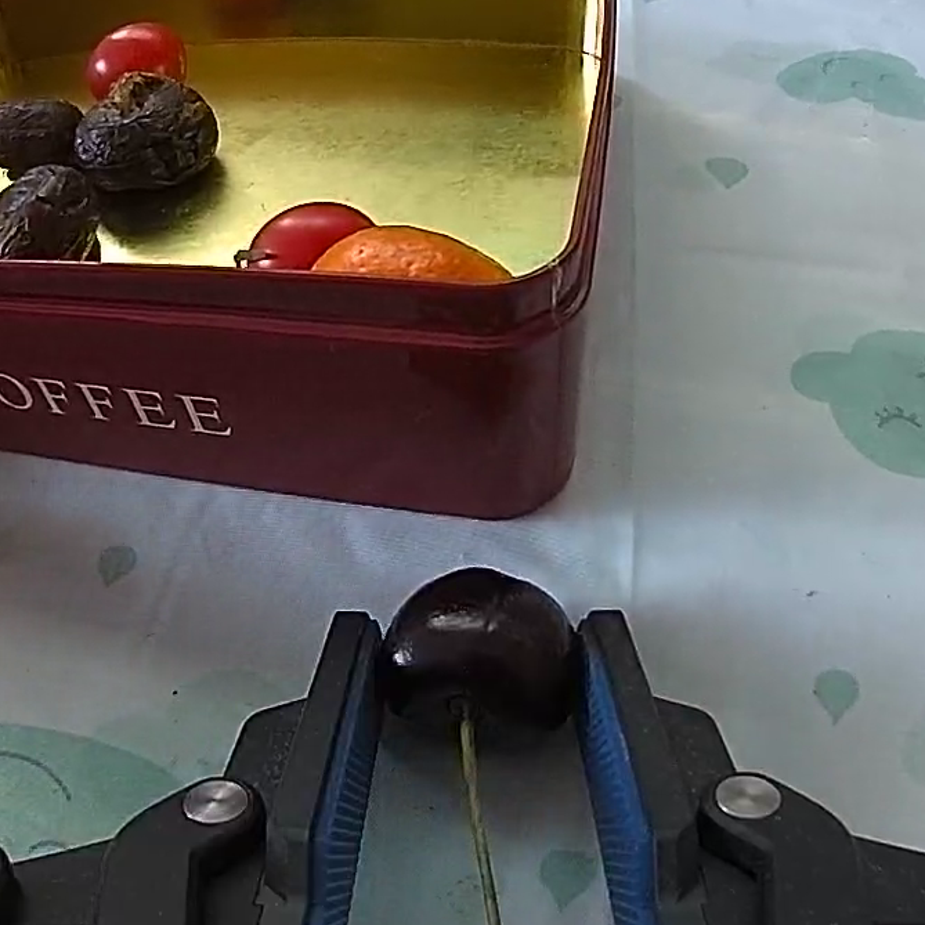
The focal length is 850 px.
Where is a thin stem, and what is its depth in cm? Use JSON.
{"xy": [466, 736], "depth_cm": 10.9}
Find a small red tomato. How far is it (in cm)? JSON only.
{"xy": [136, 49], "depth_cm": 22.1}
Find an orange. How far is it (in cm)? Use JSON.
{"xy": [412, 255], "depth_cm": 12.9}
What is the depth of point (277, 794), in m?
0.08
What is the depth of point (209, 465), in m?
0.15
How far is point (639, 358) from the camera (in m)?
0.17
